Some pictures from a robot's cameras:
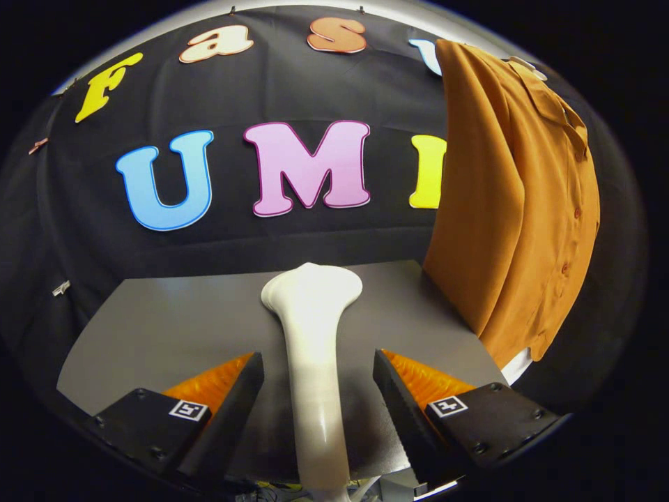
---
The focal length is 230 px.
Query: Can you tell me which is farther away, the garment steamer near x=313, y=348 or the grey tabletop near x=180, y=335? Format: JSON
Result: {"result": "grey tabletop"}
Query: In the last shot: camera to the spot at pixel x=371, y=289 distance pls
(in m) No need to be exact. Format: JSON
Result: {"result_m": 0.30}
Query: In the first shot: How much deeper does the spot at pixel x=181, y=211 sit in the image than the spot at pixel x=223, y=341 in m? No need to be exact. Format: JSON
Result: {"result_m": 0.37}
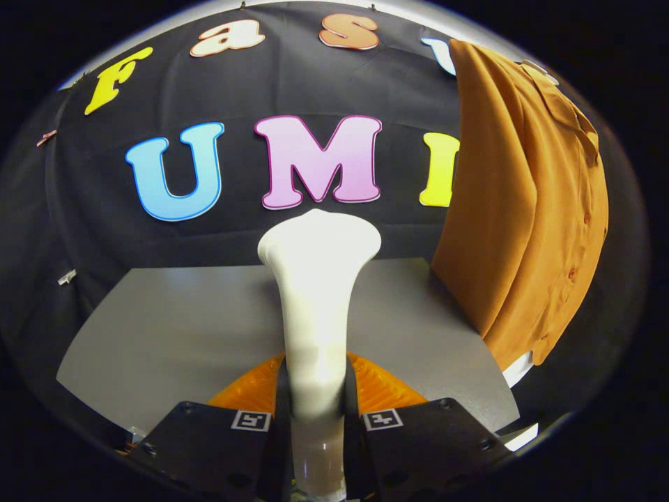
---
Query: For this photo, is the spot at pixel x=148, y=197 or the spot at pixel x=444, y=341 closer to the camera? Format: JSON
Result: {"result": "spot at pixel x=444, y=341"}
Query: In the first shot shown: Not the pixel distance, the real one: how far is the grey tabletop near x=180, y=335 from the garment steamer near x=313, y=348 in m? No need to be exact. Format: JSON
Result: {"result_m": 0.17}
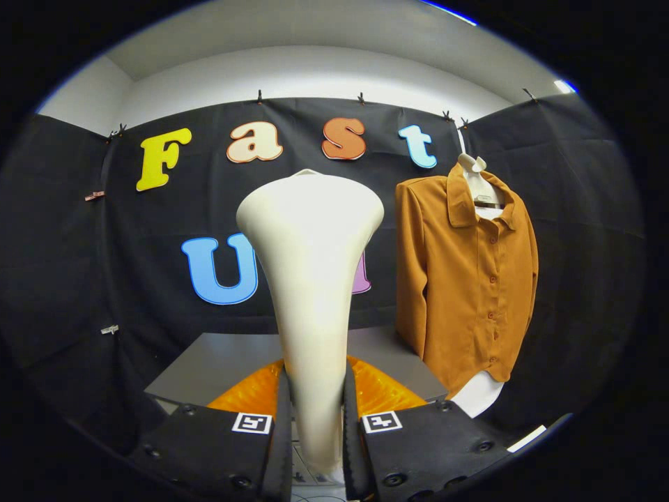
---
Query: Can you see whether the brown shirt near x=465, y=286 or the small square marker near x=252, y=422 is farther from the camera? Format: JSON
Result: {"result": "brown shirt"}
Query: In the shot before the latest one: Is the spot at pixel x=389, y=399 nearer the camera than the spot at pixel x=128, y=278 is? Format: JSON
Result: {"result": true}
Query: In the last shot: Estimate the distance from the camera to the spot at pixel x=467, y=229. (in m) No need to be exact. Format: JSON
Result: {"result_m": 0.44}
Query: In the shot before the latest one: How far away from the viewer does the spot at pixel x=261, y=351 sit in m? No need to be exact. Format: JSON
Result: {"result_m": 0.20}
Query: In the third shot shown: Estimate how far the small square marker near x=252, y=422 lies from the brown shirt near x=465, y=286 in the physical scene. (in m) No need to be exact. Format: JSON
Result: {"result_m": 0.50}
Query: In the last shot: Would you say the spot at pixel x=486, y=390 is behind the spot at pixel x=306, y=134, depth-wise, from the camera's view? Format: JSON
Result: {"result": false}
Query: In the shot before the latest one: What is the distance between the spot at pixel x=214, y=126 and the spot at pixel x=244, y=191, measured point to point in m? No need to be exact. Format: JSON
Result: {"result_m": 0.25}
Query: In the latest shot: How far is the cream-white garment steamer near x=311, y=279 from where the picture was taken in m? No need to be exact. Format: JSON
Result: {"result_m": 0.11}
